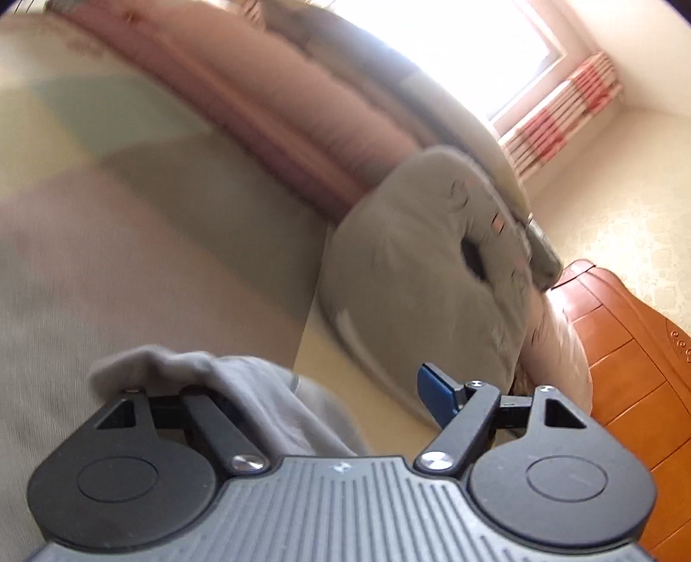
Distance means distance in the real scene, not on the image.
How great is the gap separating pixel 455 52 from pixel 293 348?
95.74 inches

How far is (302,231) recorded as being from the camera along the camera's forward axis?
40.4 cm

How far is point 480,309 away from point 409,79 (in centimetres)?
40.7

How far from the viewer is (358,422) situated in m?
0.24

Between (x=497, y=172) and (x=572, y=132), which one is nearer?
(x=497, y=172)

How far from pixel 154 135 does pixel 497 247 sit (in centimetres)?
45.5

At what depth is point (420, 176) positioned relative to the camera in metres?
0.35

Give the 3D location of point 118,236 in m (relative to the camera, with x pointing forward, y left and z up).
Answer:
(0.180, 0.153, 0.038)

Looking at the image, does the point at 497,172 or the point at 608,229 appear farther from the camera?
the point at 608,229

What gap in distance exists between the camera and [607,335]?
1.01 metres

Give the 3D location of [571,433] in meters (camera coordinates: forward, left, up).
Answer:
(0.060, -0.058, -0.036)

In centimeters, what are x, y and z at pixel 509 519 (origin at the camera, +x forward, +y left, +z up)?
(4.0, -2.9, -4.0)

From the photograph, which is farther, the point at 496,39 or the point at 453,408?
the point at 496,39

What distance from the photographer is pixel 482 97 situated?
1884mm

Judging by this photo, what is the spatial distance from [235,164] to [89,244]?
0.28 m

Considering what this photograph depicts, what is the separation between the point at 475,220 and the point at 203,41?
498 mm

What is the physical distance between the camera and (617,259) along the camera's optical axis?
1.26 metres

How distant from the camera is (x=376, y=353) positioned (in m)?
0.29

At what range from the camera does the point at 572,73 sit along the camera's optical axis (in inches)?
60.33

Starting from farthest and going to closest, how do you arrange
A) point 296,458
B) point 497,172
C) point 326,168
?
point 497,172, point 326,168, point 296,458

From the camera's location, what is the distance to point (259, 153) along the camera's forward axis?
1.510ft

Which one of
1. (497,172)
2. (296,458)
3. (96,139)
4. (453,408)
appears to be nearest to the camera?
(296,458)

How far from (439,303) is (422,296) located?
0.075 ft
